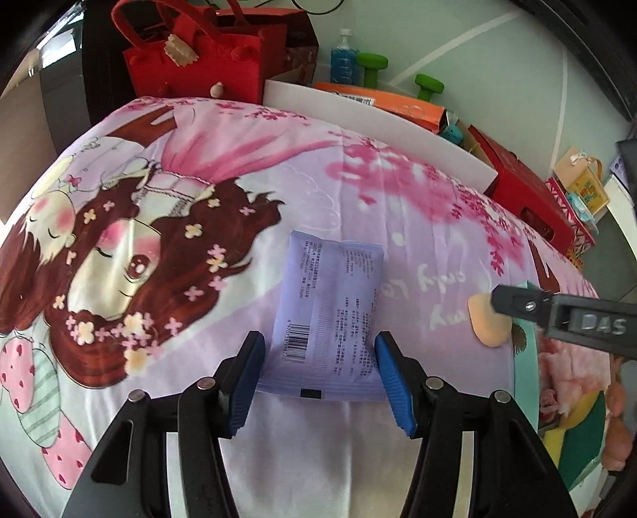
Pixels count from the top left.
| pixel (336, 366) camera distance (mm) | 104 |
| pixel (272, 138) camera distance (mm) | 239 |
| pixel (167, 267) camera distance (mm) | 136 |
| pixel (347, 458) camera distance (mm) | 103 |
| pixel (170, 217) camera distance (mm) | 155 |
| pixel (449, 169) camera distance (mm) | 323 |
